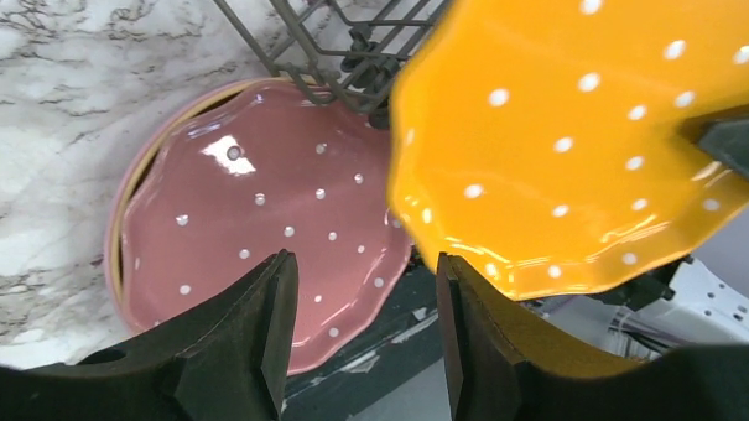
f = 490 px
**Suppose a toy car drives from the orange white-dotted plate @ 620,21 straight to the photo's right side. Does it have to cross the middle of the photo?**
no

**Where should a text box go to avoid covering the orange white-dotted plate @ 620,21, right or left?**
left

